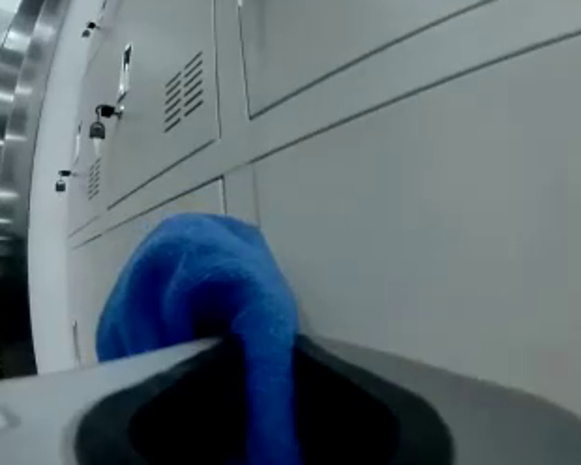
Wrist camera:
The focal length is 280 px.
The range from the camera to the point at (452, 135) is 11 centimetres.
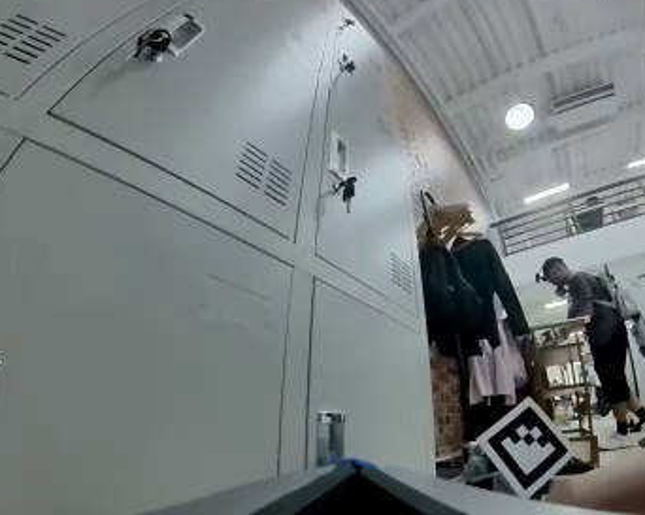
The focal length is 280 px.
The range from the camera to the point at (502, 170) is 385 centimetres.
